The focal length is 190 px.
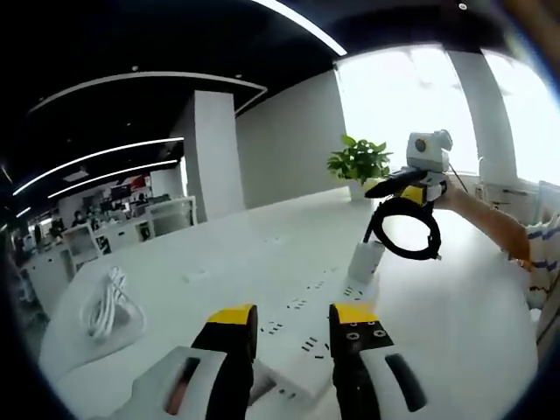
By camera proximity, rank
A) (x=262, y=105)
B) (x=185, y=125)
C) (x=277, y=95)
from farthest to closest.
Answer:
1. (x=262, y=105)
2. (x=277, y=95)
3. (x=185, y=125)

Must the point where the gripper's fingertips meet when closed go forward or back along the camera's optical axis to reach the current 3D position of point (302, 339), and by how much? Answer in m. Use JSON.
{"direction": "forward", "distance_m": 0.021}

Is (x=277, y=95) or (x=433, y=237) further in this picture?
(x=277, y=95)

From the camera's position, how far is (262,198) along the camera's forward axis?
3.63 m

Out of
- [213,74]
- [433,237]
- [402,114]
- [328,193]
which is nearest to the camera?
[433,237]

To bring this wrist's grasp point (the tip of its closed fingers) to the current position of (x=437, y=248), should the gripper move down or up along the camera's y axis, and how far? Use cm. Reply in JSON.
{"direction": "up", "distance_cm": 2.1}

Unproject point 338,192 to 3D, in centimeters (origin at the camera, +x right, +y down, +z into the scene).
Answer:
(39.8, -23.0, 143.9)

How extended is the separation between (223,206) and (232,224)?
2041 mm

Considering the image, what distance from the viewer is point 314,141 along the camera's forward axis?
100.14 inches

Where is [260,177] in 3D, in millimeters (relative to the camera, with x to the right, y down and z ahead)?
(-545, -862, 3508)

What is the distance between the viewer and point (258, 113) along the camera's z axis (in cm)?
310.6

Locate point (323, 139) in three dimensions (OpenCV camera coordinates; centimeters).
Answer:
(50.0, -117.6, 244.8)

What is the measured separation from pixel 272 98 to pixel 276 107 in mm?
231

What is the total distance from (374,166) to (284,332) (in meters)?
0.88

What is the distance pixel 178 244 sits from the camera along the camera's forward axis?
1.904 feet

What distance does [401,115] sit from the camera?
1.66m

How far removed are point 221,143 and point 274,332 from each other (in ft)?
9.44

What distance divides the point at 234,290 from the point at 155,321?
0.494 ft

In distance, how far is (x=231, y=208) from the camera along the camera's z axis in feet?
9.15

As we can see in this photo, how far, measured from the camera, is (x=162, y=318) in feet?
0.69

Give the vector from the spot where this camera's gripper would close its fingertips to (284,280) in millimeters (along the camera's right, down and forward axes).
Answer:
(-4, 51, 186)

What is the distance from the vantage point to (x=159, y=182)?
463.9 cm

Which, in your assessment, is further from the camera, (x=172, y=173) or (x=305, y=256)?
(x=172, y=173)

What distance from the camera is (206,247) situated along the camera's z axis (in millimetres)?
530

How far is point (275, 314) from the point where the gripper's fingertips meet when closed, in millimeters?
84

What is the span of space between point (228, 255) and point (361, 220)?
1.485 ft

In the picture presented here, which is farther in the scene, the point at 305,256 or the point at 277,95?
the point at 277,95
